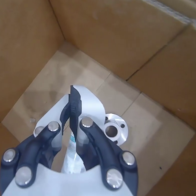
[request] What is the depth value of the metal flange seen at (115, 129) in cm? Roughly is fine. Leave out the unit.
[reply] 22
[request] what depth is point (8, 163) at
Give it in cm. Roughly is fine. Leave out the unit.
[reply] 6
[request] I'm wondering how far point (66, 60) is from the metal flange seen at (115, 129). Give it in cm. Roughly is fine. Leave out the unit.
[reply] 16
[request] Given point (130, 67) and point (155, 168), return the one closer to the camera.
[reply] point (130, 67)
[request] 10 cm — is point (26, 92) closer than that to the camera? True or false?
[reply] false
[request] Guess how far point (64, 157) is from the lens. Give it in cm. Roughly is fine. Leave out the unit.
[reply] 22
